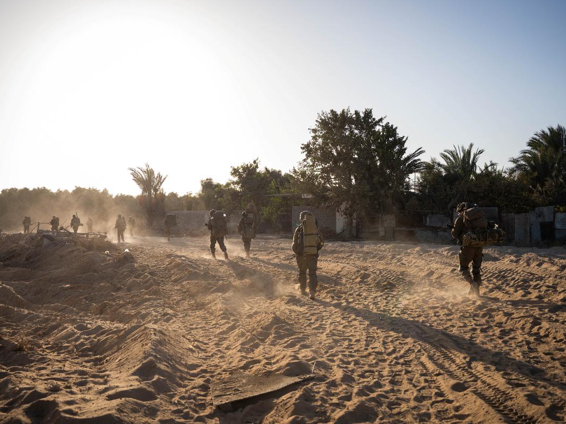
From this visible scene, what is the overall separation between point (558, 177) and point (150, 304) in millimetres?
29665

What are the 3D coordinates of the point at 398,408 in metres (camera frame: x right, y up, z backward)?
(1.02, -1.74, -3.61)

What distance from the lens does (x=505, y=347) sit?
16.5ft

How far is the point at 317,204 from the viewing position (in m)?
23.8

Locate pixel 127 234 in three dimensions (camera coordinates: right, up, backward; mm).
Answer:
(-14210, -2060, -36011)

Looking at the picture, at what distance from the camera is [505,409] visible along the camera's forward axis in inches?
138

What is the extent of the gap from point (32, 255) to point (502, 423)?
16101 mm

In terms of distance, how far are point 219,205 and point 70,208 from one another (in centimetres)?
2764

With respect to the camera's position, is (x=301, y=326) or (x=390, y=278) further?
(x=390, y=278)

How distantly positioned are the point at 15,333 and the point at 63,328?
30.5 inches

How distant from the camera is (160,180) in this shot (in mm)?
41708

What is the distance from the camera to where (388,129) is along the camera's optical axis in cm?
2215

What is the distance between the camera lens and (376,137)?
2228cm

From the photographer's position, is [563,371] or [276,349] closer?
[563,371]

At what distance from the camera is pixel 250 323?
6382mm

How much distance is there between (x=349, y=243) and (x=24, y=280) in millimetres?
14447

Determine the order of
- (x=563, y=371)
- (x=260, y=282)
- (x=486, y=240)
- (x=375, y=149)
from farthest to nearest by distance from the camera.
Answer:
(x=375, y=149)
(x=260, y=282)
(x=486, y=240)
(x=563, y=371)

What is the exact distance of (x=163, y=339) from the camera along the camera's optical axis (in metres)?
5.09

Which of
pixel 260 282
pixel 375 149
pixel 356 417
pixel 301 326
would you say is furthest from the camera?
pixel 375 149

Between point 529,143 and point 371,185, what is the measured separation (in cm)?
1816

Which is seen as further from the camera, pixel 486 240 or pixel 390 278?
pixel 390 278

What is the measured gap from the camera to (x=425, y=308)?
719cm

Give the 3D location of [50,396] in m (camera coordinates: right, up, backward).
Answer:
(-2.03, -1.61, -3.46)
